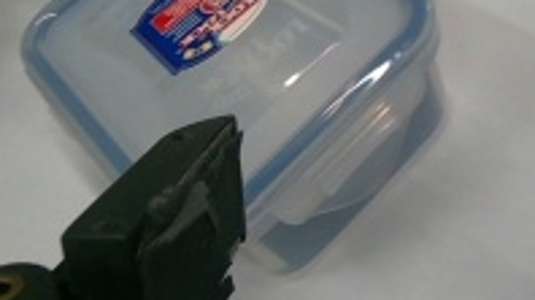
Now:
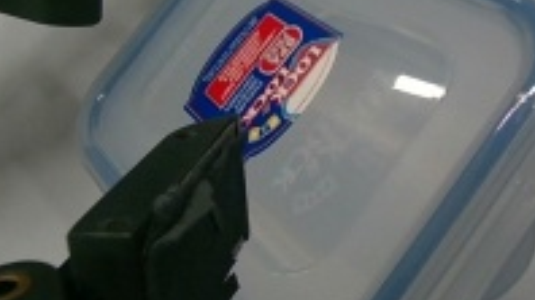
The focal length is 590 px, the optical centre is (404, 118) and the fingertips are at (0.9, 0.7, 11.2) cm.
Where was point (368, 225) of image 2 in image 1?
[270, 120]
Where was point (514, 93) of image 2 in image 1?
[391, 44]
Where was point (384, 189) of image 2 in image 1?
[285, 97]
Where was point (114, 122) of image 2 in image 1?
[60, 37]
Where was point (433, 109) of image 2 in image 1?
[332, 48]
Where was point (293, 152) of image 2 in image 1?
[219, 68]
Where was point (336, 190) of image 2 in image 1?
[249, 95]
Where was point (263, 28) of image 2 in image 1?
out of view
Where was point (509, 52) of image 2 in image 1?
[392, 17]
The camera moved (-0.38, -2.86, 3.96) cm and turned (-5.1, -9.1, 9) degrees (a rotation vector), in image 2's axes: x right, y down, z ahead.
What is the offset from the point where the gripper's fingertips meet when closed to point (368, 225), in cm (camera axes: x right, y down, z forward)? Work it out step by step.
Same point in image 1: (270, 120)
Lens distortion: small
Corrected for the turn = (270, 120) rotated by (5.1, 9.1, -9) degrees = (363, 81)
Parallax in y = 81 - 225 = -144 px
Pixels from centre = 81 - 118 = -37 px
Depth = (focal length * move down - pixels from centre * move ahead) / parallax = (590 * (-2.86) - (-37) * 3.96) / (-144) = (-1687.4 - (-146.52)) / (-144) = -1540.88 / (-144) = 10.7 cm
Right of the camera = (x - centre x) * depth / focal length = (368 - 404) * 10.7 / 590 = -0.7 cm
Down from the camera = (y - centre y) * depth / focal length = (225 - 118) * 10.7 / 590 = 1.9 cm
Offset = (right, down, depth) - fingertips = (-0.7, 1.9, 10.7) - (0.9, 0.7, 11.2) = (-1.6, 1.2, -0.5) cm
Between the fingers? maybe
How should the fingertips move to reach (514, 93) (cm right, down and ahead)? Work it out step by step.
Same point in image 1: (391, 44)
Lens distortion: small
Corrected for the turn = (391, 44) rotated by (5.1, 9.1, -9) degrees = (469, -15)
Parallax in y = -15 - 93 = -108 px
Pixels from centre = -15 - 118 = -133 px
Depth = (focal length * move down - pixels from centre * move ahead) / parallax = (590 * (-2.86) - (-133) * 3.96) / (-108) = (-1687.4 - (-526.68)) / (-108) = -1160.72 / (-108) = 10.7 cm
Right of the camera = (x - centre x) * depth / focal length = (514 - 404) * 10.7 / 590 = 2.0 cm
Down from the camera = (y - centre y) * depth / focal length = (93 - 118) * 10.7 / 590 = -0.5 cm
Offset = (right, down, depth) - fingertips = (2.0, -0.5, 10.7) - (0.9, 0.7, 11.2) = (1.1, -1.2, -0.5) cm
Between the fingers? maybe
